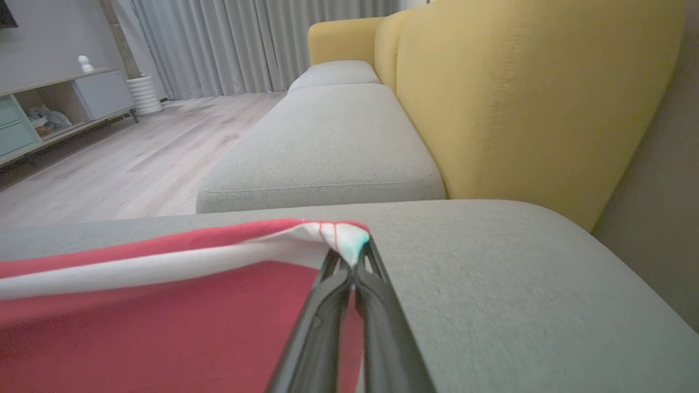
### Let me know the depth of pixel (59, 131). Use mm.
The camera is 1871 millimeters from pixel (59, 131).

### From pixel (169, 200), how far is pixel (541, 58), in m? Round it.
Around 1.42 meters.

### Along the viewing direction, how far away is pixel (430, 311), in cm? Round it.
Its depth is about 25 centimeters.

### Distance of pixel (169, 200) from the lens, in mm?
Its depth is about 1243 millimeters.

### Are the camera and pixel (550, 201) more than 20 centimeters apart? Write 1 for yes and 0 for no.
1

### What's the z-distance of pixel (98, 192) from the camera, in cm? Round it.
Close to 137 centimeters.

